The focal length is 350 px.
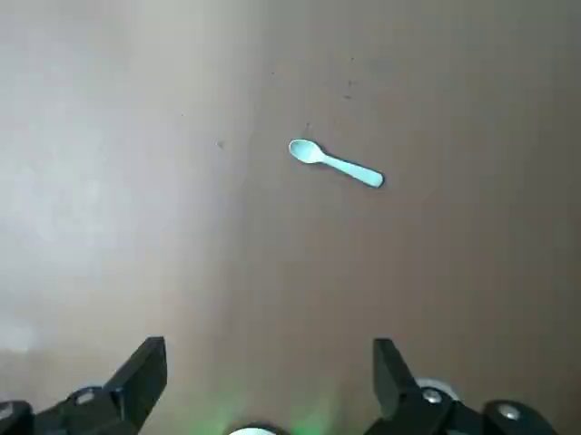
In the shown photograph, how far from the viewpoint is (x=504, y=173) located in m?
0.558

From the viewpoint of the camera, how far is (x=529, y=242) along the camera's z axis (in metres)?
0.581

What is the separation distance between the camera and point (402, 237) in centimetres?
58.3

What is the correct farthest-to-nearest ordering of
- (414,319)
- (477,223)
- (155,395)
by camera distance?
(414,319) > (477,223) > (155,395)

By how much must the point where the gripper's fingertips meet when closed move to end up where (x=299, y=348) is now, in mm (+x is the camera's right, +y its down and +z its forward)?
(22, 177, 472)

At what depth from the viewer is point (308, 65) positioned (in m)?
0.530

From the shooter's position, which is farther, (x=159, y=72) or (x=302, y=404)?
(x=302, y=404)

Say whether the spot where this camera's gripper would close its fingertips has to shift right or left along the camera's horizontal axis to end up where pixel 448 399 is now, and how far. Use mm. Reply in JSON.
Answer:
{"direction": "right", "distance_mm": 51}

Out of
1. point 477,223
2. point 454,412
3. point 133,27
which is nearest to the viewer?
point 454,412

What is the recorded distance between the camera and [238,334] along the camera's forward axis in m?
0.624

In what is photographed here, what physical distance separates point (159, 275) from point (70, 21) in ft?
1.366

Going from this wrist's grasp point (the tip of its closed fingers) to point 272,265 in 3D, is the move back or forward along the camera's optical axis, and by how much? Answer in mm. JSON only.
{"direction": "forward", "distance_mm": 441}

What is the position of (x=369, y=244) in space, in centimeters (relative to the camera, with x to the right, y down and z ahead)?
(13.0, 4.2, 58.6)

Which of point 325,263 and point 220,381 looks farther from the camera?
point 220,381

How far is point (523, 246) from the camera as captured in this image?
0.583 meters

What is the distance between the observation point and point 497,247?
0.584m

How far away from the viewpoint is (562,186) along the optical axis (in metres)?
0.561

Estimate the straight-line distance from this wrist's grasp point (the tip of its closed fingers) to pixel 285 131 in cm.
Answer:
43.9

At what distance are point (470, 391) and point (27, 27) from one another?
37.52 inches

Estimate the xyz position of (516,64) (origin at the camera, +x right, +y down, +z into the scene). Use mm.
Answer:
(339, -233, 525)

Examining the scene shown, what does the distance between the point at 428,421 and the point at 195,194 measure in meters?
0.532

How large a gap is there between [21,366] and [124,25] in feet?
2.058

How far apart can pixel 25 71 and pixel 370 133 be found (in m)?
0.542

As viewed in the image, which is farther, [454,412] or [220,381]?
[220,381]

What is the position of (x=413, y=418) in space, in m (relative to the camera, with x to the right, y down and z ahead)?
(0.030, 0.049, 0.086)

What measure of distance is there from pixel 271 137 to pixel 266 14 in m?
0.179

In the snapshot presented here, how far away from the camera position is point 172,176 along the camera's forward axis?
56.8cm
